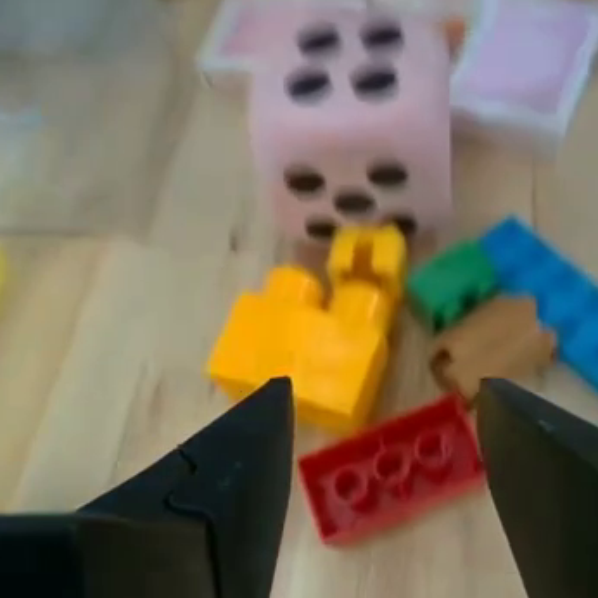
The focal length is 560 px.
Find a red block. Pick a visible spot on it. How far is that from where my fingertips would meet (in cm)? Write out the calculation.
Where the fingertips would meet: at (394, 406), depth ~ 11.0 cm
Red block: at (389, 476), depth ~ 20.0 cm
Ahead = object depth - fingertip depth = 20.0 - 11.0 = 9.0 cm
Right of the fingertips ~ 0.7 cm
Down from the fingertips ~ 4.1 cm
Distance = sqrt(ahead**2 + right**2 + down**2) = sqrt(9.0**2 + 0.7**2 + 4.1**2) = 9.9 cm
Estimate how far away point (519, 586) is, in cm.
19.4
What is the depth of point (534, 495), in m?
0.082
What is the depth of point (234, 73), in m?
0.332
